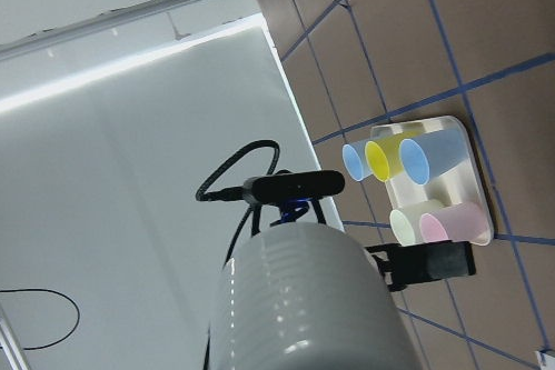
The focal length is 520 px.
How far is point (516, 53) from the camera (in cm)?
63.8
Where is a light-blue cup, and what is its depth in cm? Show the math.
Pixel: (428, 153)
Endpoints: (403, 165), (466, 145)
Size in the image = √((466 − 403)² + (165 − 145)²) = 66 px
Physical size ≈ 10.1 cm
Distance from the camera = focal length × physical size / size in the image = 520 × 10.1 / 66 = 79.6 cm
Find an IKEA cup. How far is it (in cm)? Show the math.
Pixel: (382, 150)
Endpoints: (390, 136), (399, 171)
Size in the image = √((399 − 390)² + (171 − 136)²) = 36 px
Physical size ≈ 6.5 cm
Distance from the camera = focal length × physical size / size in the image = 520 × 6.5 / 36 = 93.9 cm
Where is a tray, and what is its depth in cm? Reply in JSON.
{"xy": [458, 186], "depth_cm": 86.2}
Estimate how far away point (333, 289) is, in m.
0.15
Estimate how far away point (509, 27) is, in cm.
63.1
